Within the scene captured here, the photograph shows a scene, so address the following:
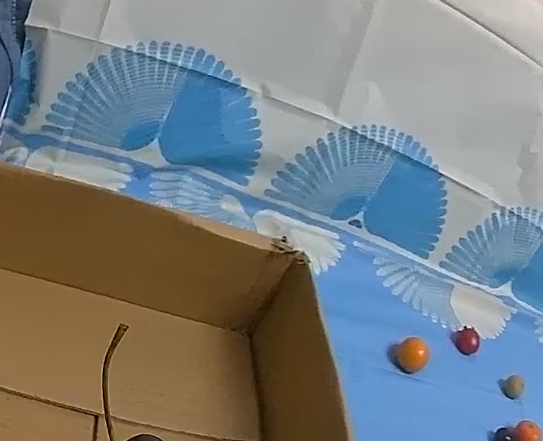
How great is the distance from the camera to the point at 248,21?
0.717 meters

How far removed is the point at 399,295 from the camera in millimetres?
779

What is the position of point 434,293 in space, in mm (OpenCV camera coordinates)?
(229, 93, 823)

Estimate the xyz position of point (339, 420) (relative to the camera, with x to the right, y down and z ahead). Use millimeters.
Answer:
(46, 122, 366)

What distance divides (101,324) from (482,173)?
0.603 m

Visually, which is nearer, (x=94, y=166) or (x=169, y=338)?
(x=169, y=338)

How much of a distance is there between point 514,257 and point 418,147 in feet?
0.827

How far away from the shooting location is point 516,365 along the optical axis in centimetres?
77.7

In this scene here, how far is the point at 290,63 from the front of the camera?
0.746 m

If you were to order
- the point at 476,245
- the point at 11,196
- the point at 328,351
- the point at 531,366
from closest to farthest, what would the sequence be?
the point at 328,351
the point at 11,196
the point at 531,366
the point at 476,245

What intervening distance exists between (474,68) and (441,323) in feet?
1.139

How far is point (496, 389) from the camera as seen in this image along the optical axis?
707 millimetres

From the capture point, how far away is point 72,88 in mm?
693

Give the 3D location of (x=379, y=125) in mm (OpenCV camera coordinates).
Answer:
(145, -128, 793)

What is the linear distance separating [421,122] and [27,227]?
1.793 ft

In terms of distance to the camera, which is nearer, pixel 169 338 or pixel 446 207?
pixel 169 338

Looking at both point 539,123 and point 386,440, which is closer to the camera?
point 386,440

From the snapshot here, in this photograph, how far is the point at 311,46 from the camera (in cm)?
74.3

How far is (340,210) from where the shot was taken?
827mm

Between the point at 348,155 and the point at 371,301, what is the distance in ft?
0.635

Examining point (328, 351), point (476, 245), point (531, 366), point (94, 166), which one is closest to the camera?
point (328, 351)

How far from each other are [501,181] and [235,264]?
1.725 feet

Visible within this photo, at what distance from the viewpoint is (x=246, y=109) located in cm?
75.3
